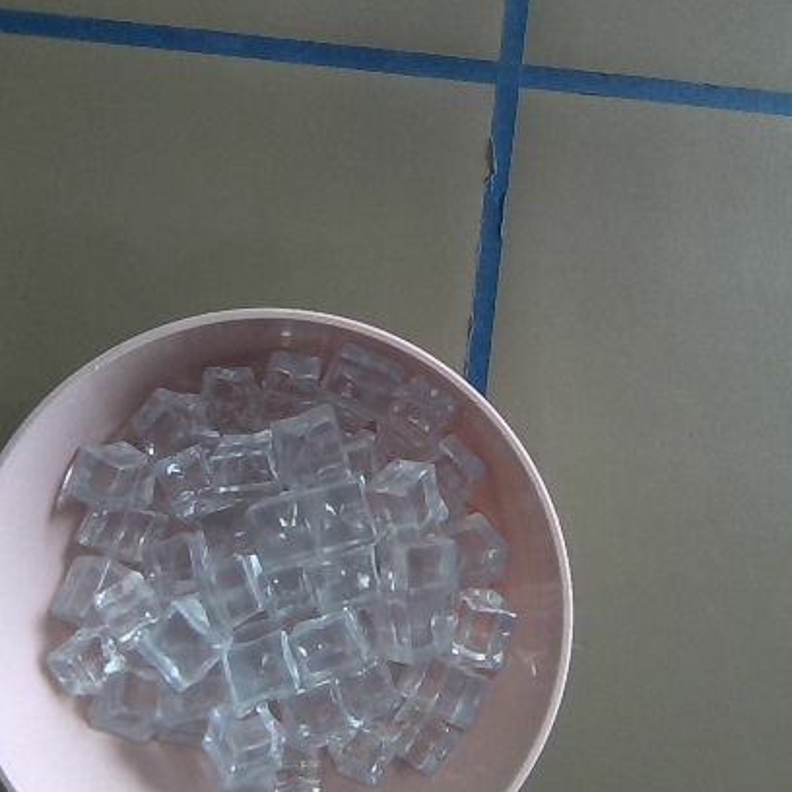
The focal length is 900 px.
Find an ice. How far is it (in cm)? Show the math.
Position in the image: (486, 622)
Endpoints: (470, 665), (493, 590)
Apparent size = √((493 − 470)² + (665 − 590)²) = 78 px
Physical size ≈ 2.9 cm
Distance from the camera = focal length × physical size / apparent size = 900 × 2.9 / 78 = 33.5 cm
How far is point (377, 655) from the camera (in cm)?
33.9
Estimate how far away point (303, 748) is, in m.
0.342
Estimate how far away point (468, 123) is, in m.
0.393
